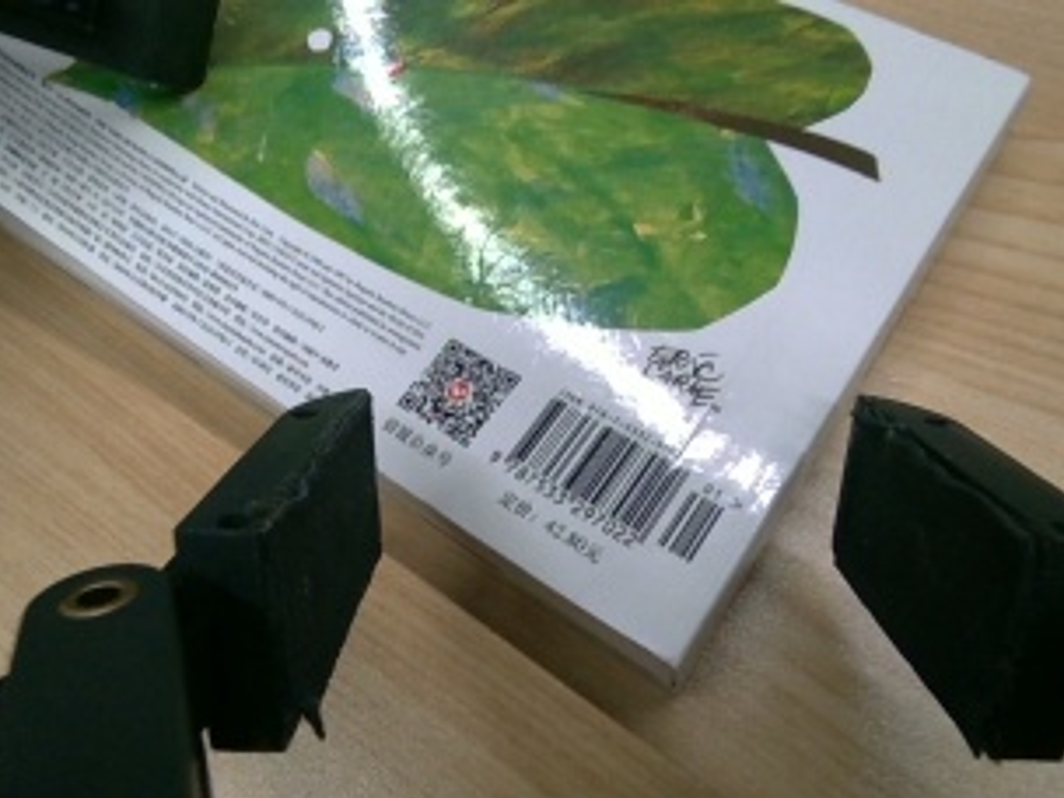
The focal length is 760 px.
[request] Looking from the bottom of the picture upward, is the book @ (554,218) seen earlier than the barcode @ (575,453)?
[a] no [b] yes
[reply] [a] no
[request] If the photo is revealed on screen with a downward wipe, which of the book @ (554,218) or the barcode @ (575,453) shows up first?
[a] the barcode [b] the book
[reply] [b] the book
